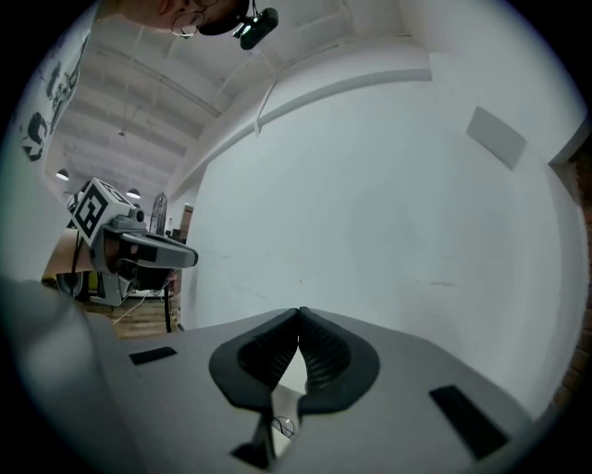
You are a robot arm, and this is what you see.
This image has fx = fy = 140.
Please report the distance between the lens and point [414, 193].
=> Around 38.7 centimeters
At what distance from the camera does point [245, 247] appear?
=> Around 77.9 centimeters
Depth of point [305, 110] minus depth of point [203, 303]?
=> Around -20.3 centimeters
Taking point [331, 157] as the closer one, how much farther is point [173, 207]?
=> Around 308.5 centimeters
